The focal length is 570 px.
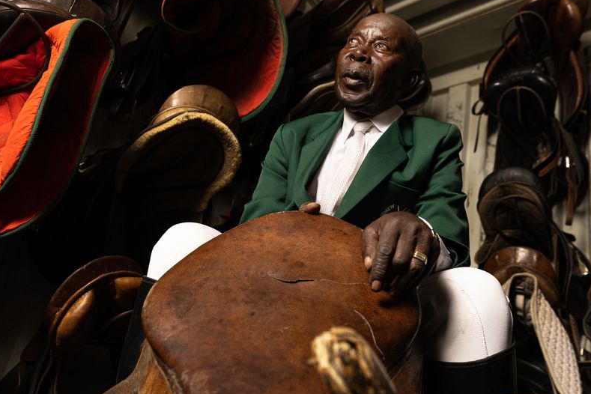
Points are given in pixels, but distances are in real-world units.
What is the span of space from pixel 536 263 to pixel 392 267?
1.22 m

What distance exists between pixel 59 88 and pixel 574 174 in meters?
1.59

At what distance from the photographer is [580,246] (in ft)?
6.35

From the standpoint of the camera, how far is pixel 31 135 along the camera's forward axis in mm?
1163

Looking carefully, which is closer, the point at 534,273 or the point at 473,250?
the point at 534,273

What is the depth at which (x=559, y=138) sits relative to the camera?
1988 millimetres

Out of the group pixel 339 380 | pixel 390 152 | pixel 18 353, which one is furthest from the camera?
pixel 18 353

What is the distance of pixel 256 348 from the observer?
52 centimetres

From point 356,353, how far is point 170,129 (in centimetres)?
120

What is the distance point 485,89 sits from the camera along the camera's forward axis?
2.23 m

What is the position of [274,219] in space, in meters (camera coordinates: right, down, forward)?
(-0.03, 0.03, 0.76)

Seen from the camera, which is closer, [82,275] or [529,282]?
[82,275]

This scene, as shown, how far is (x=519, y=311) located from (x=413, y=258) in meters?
1.04

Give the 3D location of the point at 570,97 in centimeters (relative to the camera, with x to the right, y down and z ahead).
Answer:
(100, -36, 206)

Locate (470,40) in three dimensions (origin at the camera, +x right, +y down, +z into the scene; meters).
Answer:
(0.75, -0.67, 2.47)

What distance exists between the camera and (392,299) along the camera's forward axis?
2.15ft

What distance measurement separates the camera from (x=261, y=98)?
5.87ft

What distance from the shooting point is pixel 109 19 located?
1.54 metres

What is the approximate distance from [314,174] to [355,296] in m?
0.46

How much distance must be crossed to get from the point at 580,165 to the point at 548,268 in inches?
15.7

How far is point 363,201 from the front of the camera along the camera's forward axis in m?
0.97

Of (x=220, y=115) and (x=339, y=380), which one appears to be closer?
(x=339, y=380)

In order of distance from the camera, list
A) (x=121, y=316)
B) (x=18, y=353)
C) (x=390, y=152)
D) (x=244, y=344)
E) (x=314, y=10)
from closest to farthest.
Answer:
(x=244, y=344), (x=390, y=152), (x=121, y=316), (x=18, y=353), (x=314, y=10)
